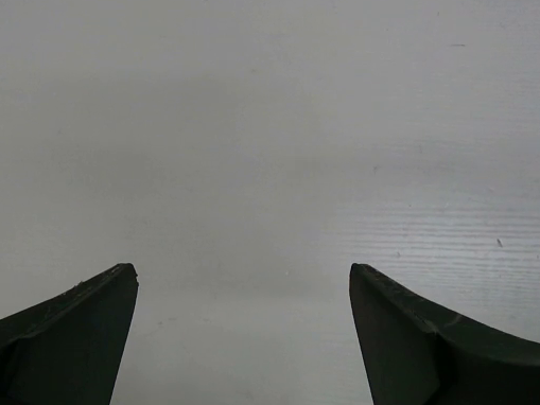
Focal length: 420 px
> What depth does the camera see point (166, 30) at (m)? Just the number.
0.332
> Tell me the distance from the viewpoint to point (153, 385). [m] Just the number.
0.256
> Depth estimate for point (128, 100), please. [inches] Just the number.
12.4
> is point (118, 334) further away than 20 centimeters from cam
no
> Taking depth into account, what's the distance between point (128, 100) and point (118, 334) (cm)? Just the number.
23.0
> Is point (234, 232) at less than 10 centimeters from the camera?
no
